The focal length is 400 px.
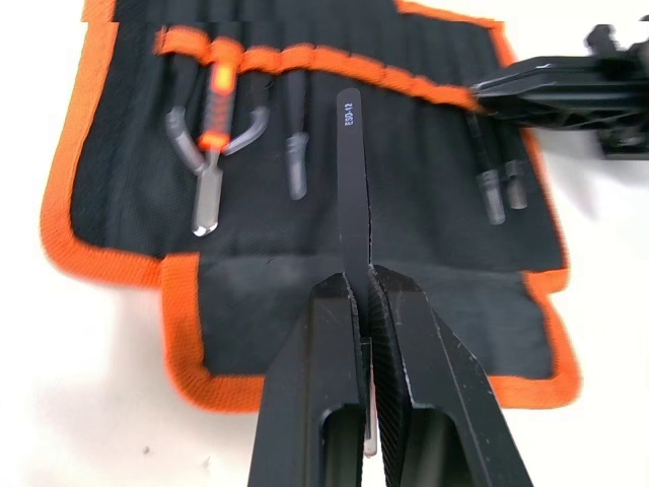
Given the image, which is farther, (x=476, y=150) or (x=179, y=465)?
(x=476, y=150)

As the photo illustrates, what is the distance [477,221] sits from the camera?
0.178 m

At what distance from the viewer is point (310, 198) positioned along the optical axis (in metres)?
0.152

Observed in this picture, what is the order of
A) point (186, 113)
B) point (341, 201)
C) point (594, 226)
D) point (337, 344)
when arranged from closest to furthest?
point (337, 344)
point (341, 201)
point (186, 113)
point (594, 226)

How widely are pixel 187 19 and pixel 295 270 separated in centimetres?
11.8

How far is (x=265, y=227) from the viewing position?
142 millimetres

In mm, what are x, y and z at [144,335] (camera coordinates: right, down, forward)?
(-57, 29, 125)

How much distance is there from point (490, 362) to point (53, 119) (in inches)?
7.36

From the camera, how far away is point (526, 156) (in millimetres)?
204

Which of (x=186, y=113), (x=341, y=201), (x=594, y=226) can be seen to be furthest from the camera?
(x=594, y=226)

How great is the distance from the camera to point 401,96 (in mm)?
193

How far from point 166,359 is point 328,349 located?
0.080 metres

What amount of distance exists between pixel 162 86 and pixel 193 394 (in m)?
0.114

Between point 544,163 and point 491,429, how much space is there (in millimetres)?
191

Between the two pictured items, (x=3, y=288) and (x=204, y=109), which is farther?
(x=204, y=109)

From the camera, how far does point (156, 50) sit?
0.522 ft

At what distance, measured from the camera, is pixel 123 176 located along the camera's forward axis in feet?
0.450

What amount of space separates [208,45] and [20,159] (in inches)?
3.32

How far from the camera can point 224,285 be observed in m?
0.135

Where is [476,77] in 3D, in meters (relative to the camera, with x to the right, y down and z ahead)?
(0.081, -0.088, 0.211)

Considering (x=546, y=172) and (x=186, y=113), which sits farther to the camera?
(x=546, y=172)

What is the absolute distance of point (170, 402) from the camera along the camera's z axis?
12.0 centimetres

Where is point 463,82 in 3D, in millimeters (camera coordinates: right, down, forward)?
(73, -84, 208)
